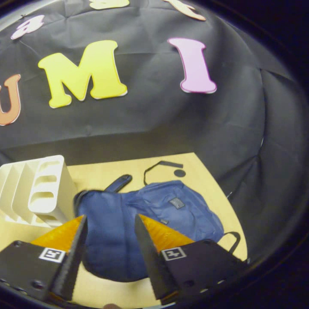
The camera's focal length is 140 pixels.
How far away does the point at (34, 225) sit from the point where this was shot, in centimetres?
approximately 32.6 cm

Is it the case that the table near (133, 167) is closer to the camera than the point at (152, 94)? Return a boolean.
false

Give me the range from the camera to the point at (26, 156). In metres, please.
approximately 0.578 m

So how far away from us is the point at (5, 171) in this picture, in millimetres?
approximately 322 mm

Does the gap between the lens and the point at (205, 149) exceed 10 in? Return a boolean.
true

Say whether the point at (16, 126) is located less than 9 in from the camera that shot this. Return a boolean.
false

